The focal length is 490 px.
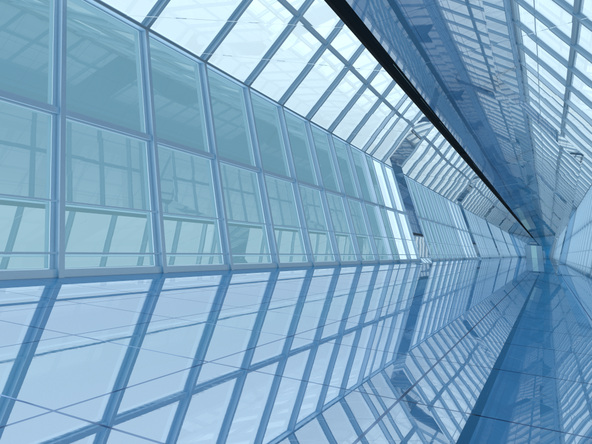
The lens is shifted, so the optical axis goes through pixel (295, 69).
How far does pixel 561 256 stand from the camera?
1771 cm

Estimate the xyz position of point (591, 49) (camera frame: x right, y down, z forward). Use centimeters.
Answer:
(531, -36, 878)

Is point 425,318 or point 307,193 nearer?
point 425,318

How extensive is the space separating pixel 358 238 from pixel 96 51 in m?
35.5

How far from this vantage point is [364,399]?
2.12 meters

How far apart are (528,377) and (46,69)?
58794 mm

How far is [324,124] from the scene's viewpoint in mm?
16495

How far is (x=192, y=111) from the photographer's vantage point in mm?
46347

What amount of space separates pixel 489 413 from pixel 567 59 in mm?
8391

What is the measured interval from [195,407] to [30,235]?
181 feet

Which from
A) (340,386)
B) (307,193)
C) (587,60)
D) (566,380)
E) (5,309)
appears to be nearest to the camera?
(340,386)

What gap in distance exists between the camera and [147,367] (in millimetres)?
2396

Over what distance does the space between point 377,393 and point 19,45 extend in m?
61.3

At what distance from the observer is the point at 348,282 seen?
27.3 ft

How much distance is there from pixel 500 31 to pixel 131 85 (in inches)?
1885

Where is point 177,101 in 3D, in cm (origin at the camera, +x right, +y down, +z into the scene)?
(-1162, 313, 4786)

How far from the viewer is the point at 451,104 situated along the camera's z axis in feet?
35.5

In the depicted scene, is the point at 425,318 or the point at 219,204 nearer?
the point at 425,318

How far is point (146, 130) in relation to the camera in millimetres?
8948

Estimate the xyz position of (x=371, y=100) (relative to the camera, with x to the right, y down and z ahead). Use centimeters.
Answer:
(175, 73, 1135)

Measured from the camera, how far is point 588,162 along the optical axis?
18297 millimetres

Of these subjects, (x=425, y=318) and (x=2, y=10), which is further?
(x=2, y=10)

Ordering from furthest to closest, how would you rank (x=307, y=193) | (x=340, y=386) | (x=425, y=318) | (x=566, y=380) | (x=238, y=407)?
(x=307, y=193) → (x=425, y=318) → (x=566, y=380) → (x=340, y=386) → (x=238, y=407)
